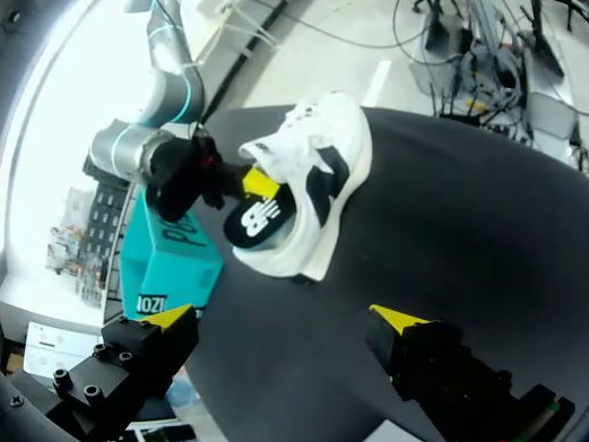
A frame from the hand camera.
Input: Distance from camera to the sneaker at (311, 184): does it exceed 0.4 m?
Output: Nope
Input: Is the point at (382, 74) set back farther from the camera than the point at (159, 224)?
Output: Yep
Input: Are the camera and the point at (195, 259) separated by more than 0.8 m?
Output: Nope
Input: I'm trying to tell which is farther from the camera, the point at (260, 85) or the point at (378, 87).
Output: The point at (260, 85)
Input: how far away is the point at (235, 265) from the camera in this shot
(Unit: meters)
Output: About 0.462 m
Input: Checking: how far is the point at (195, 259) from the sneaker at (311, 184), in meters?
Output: About 0.291 m
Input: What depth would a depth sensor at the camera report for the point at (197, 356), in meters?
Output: About 0.481 m
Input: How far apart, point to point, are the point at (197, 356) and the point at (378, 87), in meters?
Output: About 1.564 m
